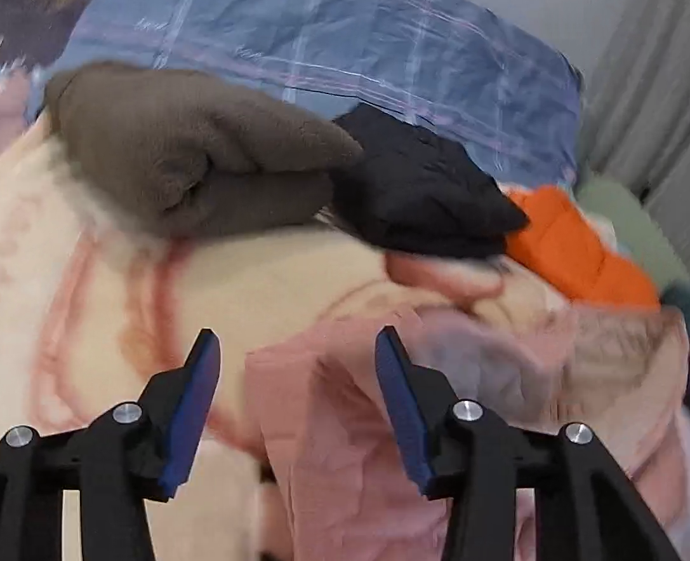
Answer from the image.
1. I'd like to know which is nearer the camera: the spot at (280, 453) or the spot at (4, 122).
The spot at (280, 453)
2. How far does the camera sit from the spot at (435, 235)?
449 millimetres
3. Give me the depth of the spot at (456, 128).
995 millimetres
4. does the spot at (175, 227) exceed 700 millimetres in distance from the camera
Nope
